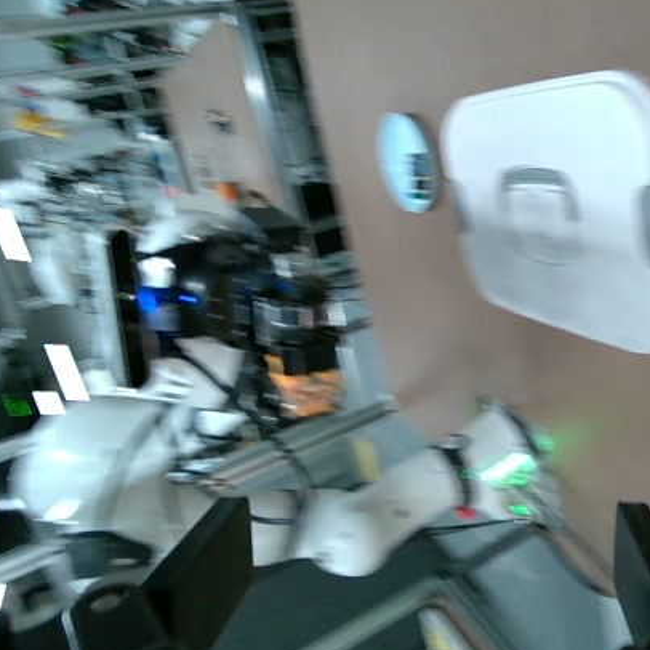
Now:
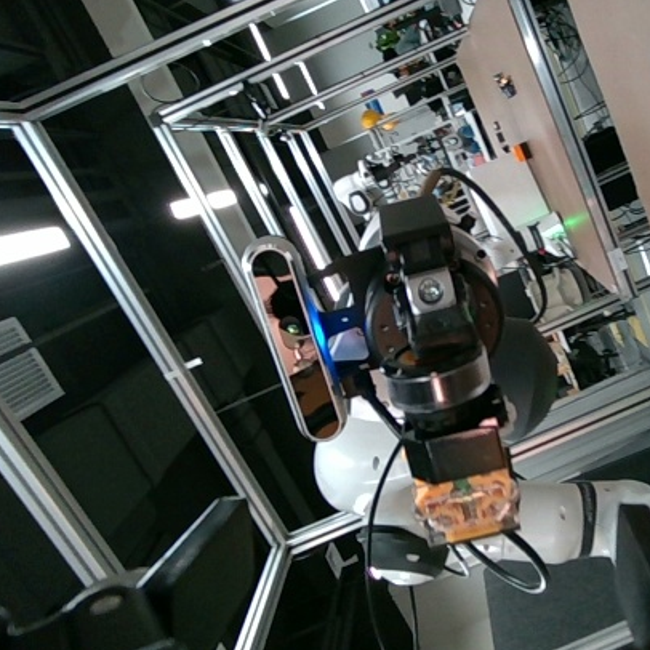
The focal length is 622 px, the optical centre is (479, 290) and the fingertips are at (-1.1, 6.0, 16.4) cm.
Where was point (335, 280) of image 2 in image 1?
[154, 264]
